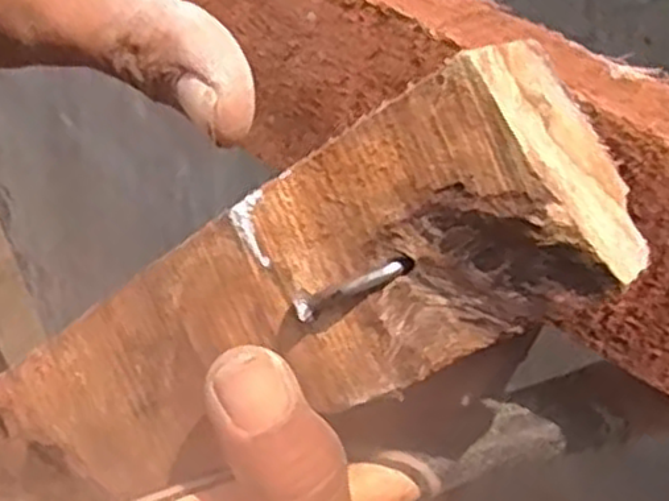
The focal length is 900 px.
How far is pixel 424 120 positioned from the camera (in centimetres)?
18.6

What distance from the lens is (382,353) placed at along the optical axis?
20.8cm

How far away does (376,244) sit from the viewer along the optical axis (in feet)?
0.657

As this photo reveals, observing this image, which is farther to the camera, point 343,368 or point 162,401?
point 162,401

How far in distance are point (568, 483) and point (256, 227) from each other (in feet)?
1.836

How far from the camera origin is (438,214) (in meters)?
0.191

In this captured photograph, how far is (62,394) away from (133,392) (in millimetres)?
32

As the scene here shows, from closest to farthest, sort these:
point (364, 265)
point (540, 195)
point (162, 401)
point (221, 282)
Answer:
point (540, 195) < point (364, 265) < point (221, 282) < point (162, 401)

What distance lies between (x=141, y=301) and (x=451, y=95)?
0.359ft

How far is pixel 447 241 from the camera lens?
0.194 m

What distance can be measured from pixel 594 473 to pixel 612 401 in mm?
454

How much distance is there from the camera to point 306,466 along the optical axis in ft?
0.693

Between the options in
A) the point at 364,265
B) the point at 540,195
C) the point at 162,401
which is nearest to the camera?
the point at 540,195

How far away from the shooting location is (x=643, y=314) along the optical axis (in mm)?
216

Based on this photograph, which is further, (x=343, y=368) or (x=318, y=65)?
(x=318, y=65)

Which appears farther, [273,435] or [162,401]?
[162,401]

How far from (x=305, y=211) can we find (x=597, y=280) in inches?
2.62

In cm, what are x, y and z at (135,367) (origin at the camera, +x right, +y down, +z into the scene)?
(-5.6, 3.3, 25.3)

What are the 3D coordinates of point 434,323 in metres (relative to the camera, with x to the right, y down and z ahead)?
(0.023, 0.017, 0.205)

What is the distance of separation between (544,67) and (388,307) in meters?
0.064

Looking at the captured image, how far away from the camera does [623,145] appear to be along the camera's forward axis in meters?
0.206

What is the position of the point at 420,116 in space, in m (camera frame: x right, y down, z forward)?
(0.018, -0.028, 0.186)

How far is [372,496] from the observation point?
0.243m
